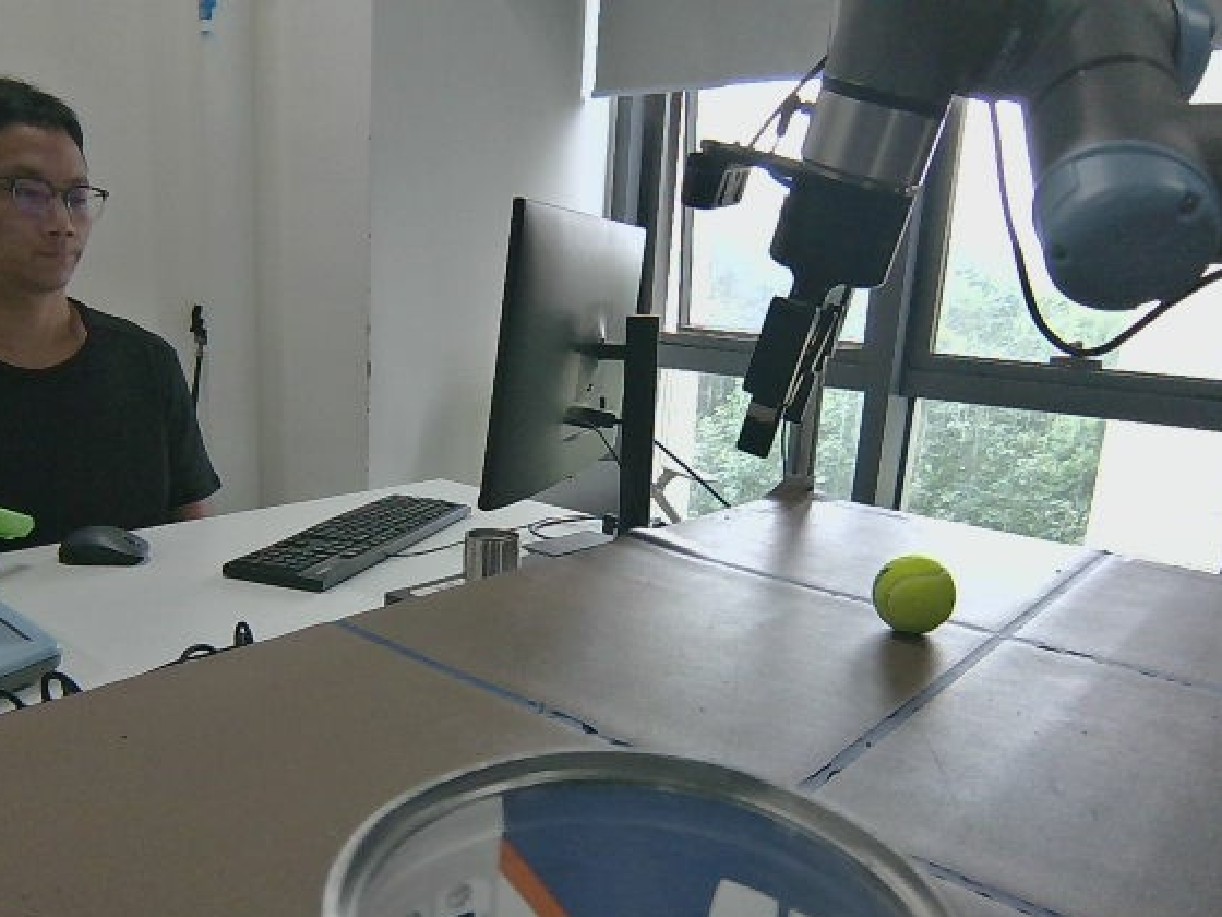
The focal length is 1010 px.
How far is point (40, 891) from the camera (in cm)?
45.6
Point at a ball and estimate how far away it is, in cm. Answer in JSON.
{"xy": [917, 594], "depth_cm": 83.3}
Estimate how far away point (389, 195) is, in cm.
240.0
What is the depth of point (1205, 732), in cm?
69.1
